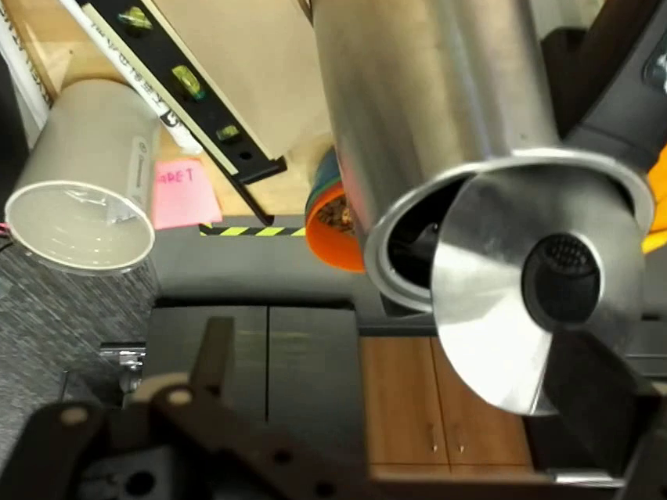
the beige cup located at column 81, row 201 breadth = 3.3 in
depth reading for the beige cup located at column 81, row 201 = 17.7 in
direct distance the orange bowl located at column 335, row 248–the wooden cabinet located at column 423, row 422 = 87.4 in
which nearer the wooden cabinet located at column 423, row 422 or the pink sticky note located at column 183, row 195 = The pink sticky note
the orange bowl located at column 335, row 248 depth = 20.8 in
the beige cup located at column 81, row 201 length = 5.6 in
